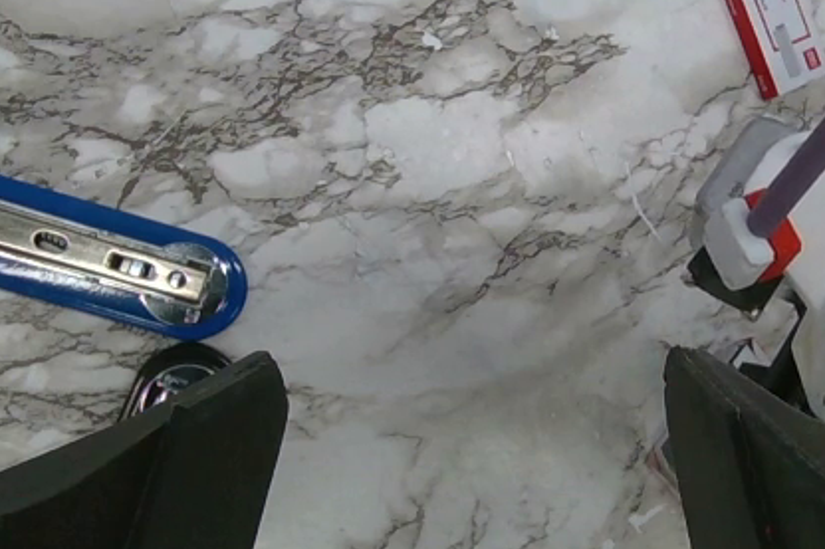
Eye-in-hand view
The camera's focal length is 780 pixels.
Q1. Fingertips: closer than 30 centimetres to the edge-cropped stapler near (46, 242)? (yes/no)
A1. Yes

